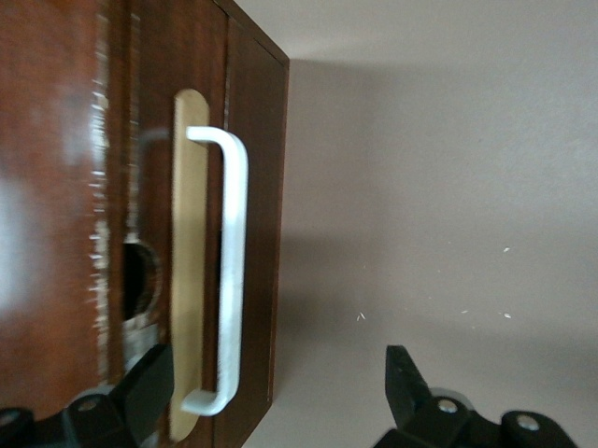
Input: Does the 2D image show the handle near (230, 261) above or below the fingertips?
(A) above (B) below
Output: A
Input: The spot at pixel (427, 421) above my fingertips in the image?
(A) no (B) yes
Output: A
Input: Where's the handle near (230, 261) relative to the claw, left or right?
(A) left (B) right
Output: A
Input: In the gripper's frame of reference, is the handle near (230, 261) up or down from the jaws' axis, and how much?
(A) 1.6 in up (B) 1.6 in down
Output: A
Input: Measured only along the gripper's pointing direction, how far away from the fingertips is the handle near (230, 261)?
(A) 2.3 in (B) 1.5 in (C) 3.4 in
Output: B
